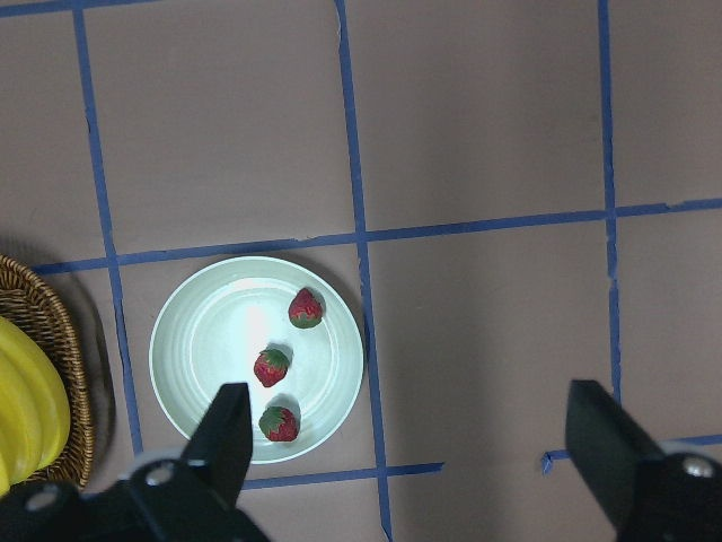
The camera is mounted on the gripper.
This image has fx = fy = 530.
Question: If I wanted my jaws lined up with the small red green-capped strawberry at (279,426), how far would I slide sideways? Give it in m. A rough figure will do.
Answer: 0.10 meters left

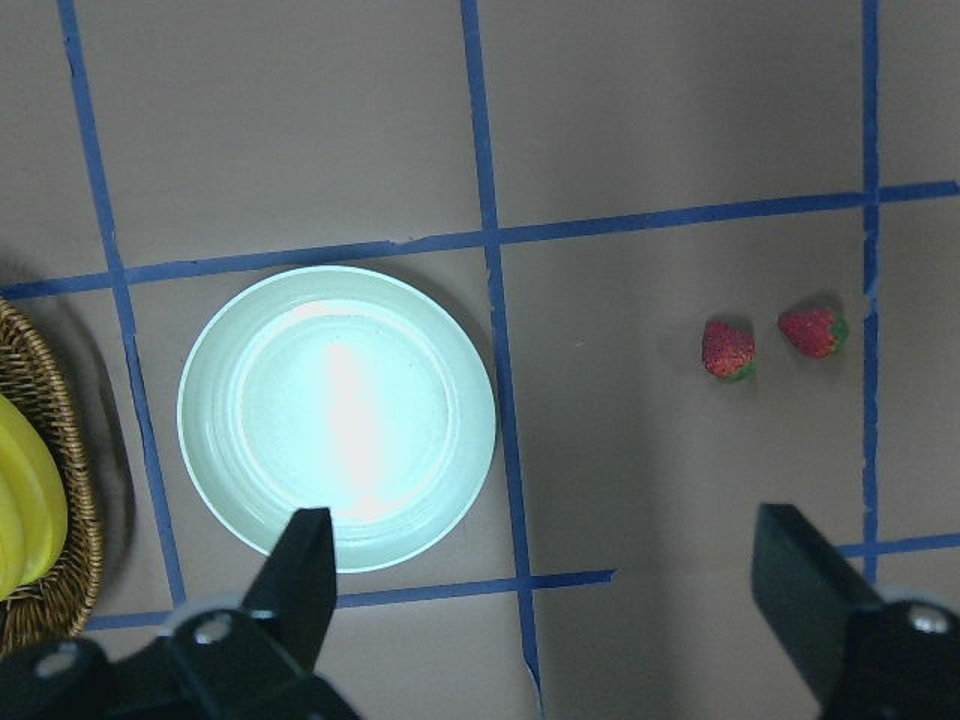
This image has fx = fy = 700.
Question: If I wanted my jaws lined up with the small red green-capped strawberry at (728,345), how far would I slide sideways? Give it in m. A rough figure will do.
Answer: 0.13 meters right

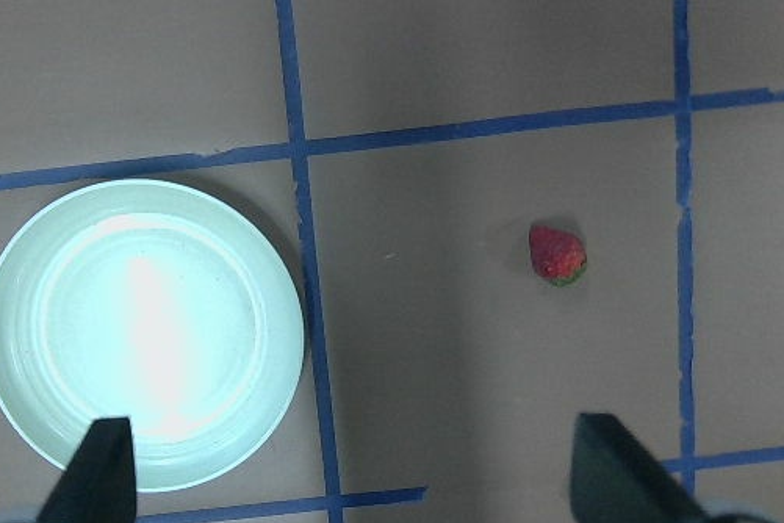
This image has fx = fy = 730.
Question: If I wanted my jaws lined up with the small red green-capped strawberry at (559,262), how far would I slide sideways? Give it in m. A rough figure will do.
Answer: 0.14 meters right

